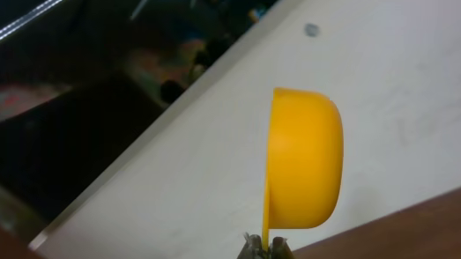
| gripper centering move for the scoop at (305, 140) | right 1 cm and up 3 cm |
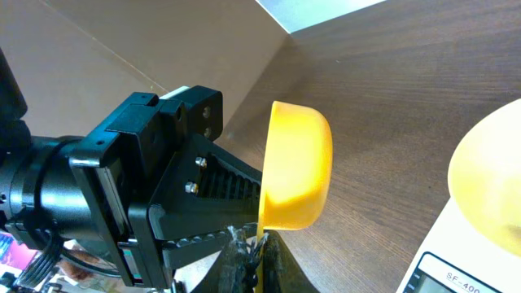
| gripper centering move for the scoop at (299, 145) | right 2 cm and up 3 cm |
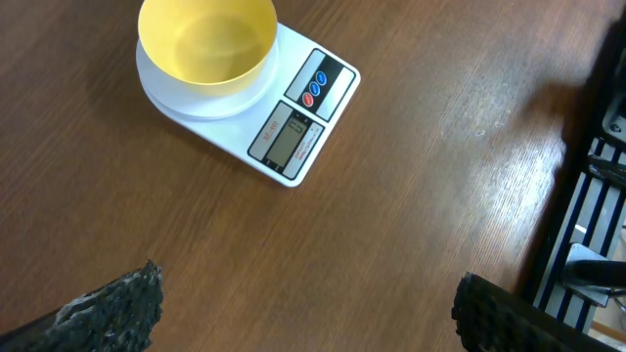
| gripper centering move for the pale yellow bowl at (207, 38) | left 11 cm and up 6 cm |
